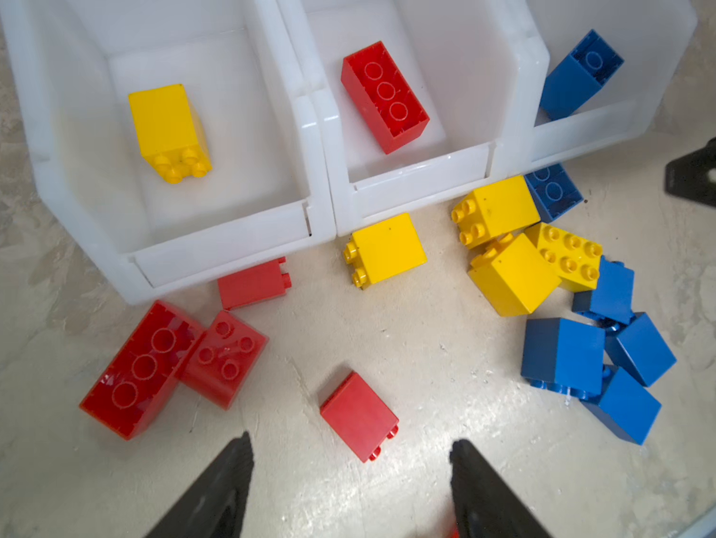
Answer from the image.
if the hand moves 7.8 cm straight ahead, does it still fall short of the yellow brick at pixel 169,131
Return a boolean.
Answer: true
if the hand moves 10 cm straight ahead, does it still fall short of the small red brick at pixel 355,412
Return a boolean.
Answer: false
Estimate the vertical offset, in the end effector's frame, from the end-effector axis to the yellow brick at pixel 169,131.
Answer: 7.6 cm up
The yellow brick at pixel 169,131, left of the hand or right of it?
Answer: left
